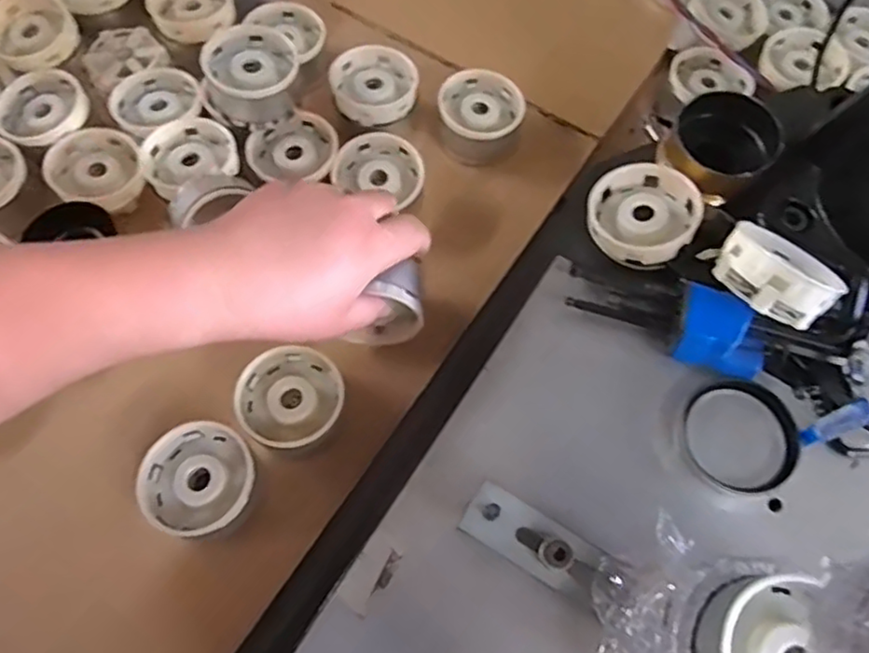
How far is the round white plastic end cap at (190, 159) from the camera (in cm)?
46.7
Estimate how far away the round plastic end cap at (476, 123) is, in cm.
52.0
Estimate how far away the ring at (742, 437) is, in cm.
36.6
